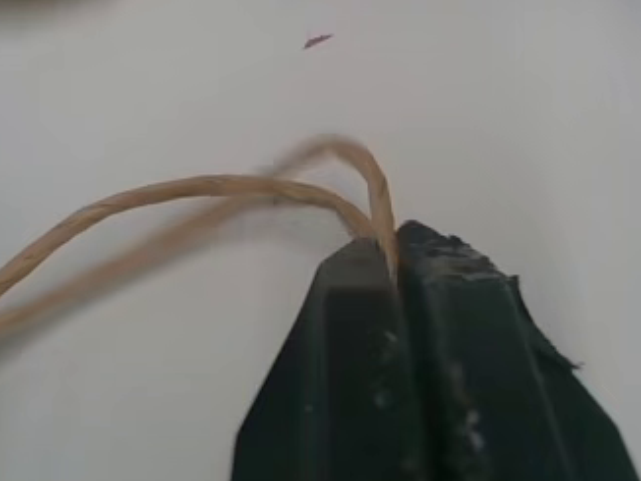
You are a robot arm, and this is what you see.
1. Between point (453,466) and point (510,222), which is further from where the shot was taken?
My answer is point (510,222).
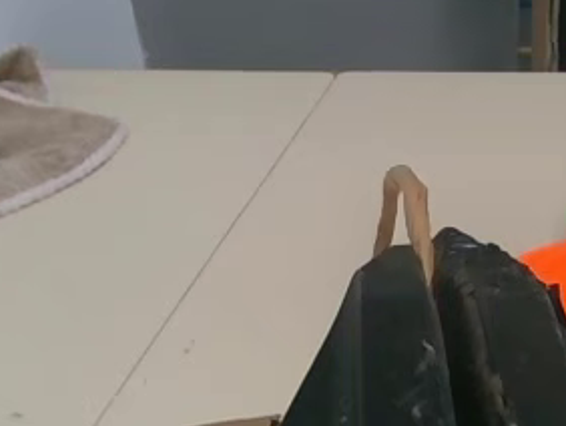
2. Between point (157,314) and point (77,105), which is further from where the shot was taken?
My answer is point (77,105).
